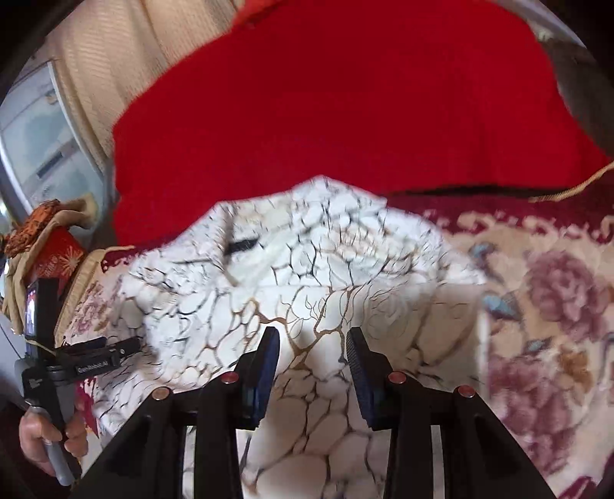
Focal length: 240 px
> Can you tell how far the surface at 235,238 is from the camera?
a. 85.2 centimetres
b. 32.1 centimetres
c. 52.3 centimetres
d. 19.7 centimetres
b
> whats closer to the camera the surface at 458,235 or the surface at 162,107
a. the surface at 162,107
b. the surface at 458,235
b
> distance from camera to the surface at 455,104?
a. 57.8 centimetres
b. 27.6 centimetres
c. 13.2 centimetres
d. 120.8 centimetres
b
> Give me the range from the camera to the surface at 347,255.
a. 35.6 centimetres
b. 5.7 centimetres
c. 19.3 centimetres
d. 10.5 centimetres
c
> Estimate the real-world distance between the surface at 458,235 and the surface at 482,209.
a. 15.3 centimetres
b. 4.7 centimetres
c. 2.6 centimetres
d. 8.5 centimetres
d
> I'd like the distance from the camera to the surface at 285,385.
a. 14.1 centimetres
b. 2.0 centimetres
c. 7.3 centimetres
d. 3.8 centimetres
a
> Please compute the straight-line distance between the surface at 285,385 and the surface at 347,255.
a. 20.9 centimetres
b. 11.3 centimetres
b
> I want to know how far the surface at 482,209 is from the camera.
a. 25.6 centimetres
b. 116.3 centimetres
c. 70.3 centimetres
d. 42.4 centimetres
a
